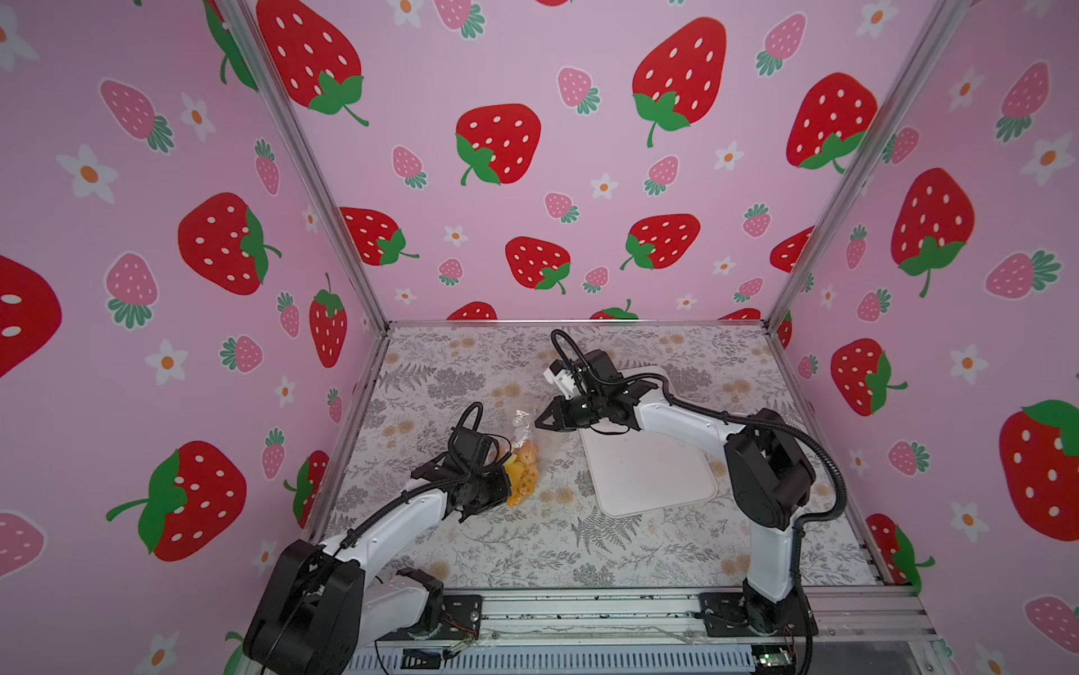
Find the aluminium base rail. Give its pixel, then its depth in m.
(861, 630), 0.744 m
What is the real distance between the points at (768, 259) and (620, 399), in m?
0.72
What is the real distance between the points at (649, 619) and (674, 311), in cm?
82.3
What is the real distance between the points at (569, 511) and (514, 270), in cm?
64.8
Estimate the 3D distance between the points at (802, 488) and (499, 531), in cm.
57.6
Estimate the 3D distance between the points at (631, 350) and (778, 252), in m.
0.46
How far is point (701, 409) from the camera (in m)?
0.60
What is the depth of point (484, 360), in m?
1.16
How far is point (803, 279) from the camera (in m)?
1.13
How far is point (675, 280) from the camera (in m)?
1.17
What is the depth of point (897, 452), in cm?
81.6
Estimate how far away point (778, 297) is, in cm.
120.9
